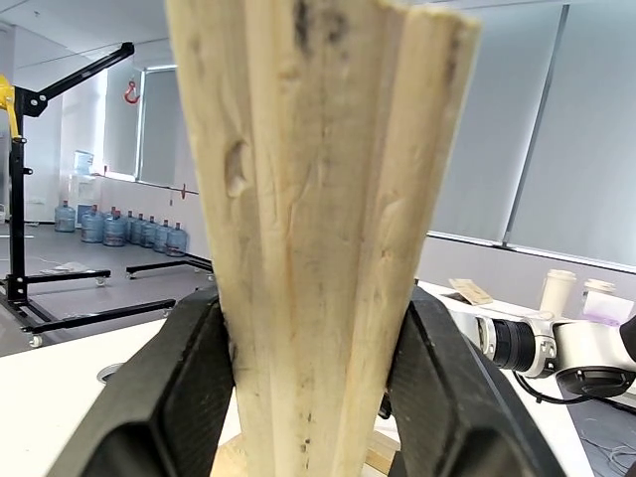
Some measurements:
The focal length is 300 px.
Operator: Say how far the surface at (363, 435) is from the surface at (271, 372). Answer in cm. Roughly is fine. Answer in JSON.
Robot: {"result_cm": 4}
Operator: Say how far the surface at (342, 333) is from the surface at (262, 330). Answer in cm. Roughly is fine. Answer in JSON.
Robot: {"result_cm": 2}
Operator: Say how far the surface at (364, 377) is from the surface at (432, 335). Answer in cm. Roughly is fine. Answer in JSON.
Robot: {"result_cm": 2}
Operator: Could you estimate how far the surface at (271, 372) is from the camera? Answer in cm. Roughly is fine. Answer in JSON.
Robot: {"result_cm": 8}
